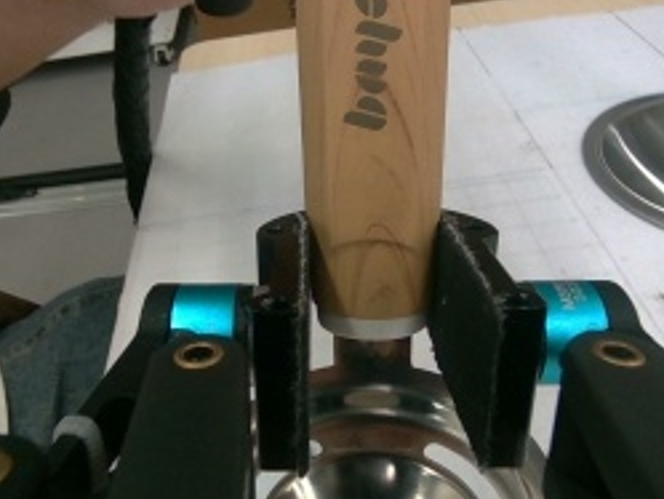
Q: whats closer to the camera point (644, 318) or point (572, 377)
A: Point (572, 377).
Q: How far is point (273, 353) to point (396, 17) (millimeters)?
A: Around 50 millimetres.
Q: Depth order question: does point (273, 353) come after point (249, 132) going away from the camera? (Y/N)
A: N.
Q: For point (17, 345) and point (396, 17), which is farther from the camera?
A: Point (17, 345).
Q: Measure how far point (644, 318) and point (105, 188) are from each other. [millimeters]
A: Around 1494 millimetres.
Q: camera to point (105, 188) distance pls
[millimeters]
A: Around 1539 millimetres.
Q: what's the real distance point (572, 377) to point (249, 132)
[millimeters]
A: Around 363 millimetres.
